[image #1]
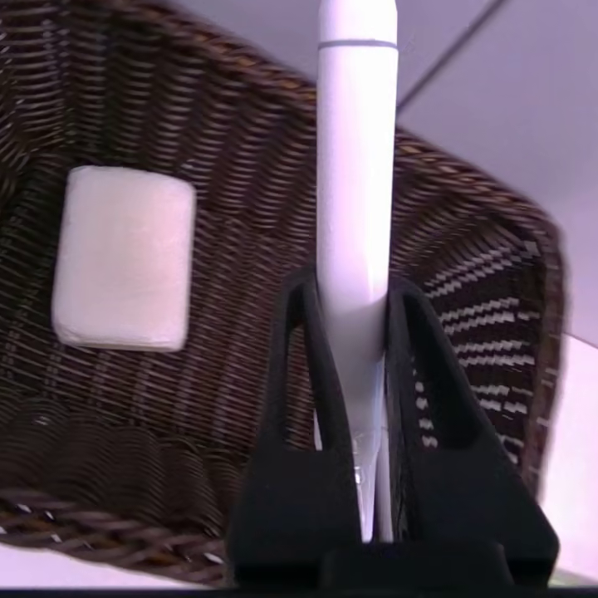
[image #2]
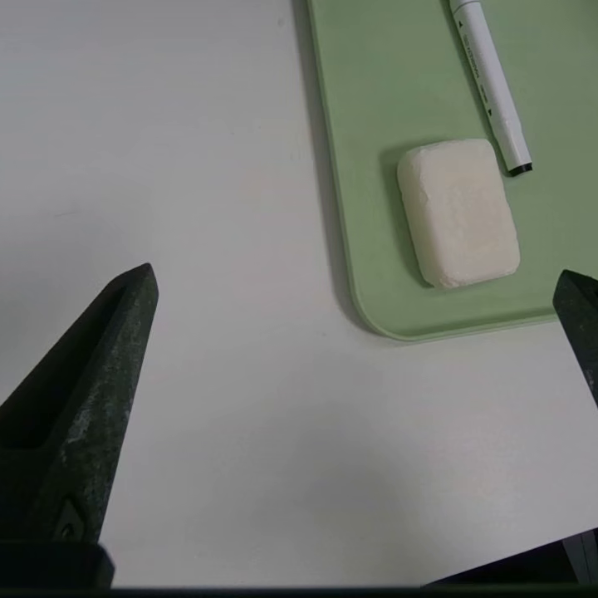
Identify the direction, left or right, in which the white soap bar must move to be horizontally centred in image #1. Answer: right
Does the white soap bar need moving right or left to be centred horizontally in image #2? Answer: left
